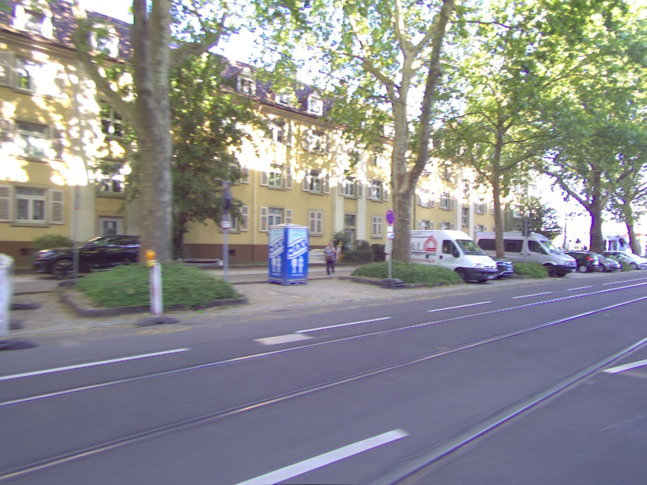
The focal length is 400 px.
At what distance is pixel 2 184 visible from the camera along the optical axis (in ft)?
57.1

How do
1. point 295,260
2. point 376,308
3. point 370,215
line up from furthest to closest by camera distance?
point 370,215 > point 295,260 > point 376,308

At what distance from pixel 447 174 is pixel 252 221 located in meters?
23.4

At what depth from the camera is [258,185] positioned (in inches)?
1032

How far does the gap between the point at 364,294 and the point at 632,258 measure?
3587 centimetres

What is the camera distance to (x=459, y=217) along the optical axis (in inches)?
1658

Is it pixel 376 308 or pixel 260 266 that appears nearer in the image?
pixel 376 308

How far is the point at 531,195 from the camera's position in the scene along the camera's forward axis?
5284 cm

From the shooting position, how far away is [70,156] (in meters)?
19.2

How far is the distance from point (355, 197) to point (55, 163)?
20.4 meters

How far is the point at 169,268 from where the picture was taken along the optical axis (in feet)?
34.4

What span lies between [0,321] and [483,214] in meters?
45.6

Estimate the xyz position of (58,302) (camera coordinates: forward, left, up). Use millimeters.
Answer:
(9583, 6521, -1422)

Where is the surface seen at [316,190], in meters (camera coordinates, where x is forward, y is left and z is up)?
(29.57, 0.57, 3.68)

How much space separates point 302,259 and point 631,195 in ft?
150

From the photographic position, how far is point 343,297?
12065 millimetres

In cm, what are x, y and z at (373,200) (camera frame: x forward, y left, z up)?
(3354, -413, 340)

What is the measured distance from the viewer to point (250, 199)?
25.8 metres

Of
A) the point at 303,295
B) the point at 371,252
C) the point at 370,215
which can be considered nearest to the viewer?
the point at 303,295

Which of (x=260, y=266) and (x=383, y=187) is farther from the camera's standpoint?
(x=383, y=187)

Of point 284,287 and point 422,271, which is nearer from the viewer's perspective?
point 284,287

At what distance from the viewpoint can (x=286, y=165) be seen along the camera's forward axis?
27640 mm

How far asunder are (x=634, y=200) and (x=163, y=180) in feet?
180
